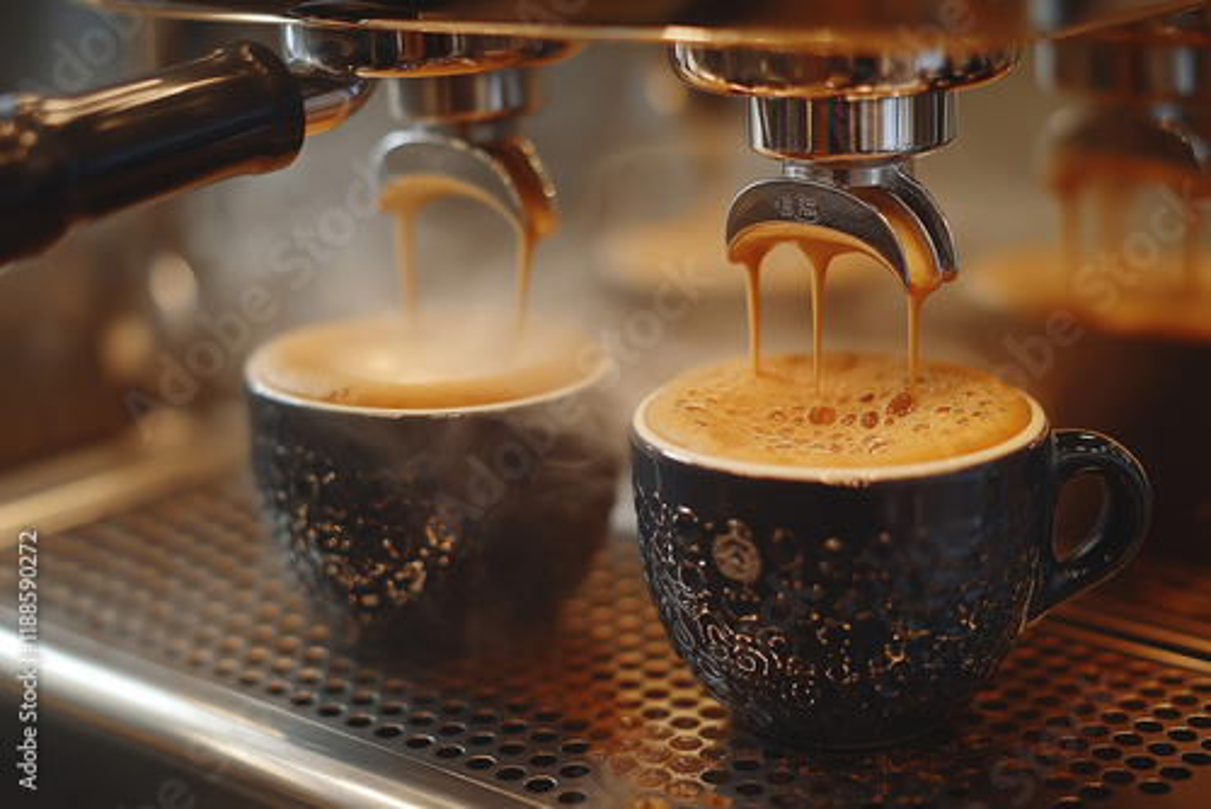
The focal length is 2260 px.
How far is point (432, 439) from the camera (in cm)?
48.9
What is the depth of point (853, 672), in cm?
43.6
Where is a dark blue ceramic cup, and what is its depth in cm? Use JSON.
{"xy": [870, 572], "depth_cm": 42.7}
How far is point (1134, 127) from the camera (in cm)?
54.4
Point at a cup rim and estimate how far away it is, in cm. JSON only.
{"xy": [841, 475], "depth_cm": 42.3}
